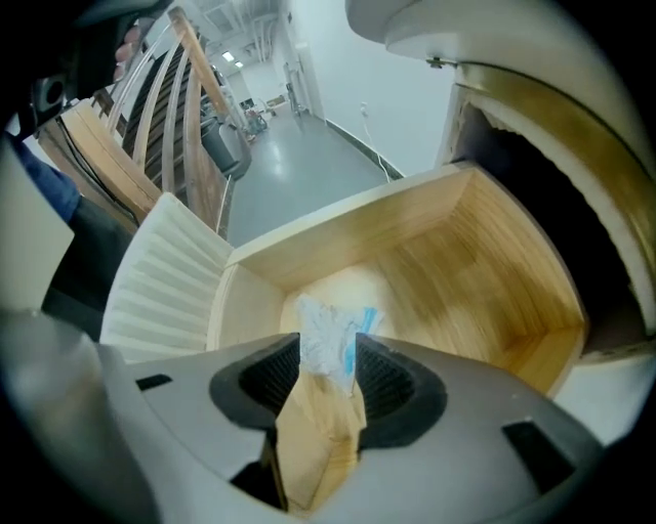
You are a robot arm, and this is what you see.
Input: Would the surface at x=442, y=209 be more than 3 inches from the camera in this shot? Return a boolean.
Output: True
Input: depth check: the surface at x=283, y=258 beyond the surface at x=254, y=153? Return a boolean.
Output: False
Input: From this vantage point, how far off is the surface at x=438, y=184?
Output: Maybe 5.1 inches.
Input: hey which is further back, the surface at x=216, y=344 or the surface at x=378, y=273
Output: The surface at x=378, y=273 sits farther back.
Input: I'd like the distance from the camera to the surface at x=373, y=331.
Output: 6.3 inches or so.
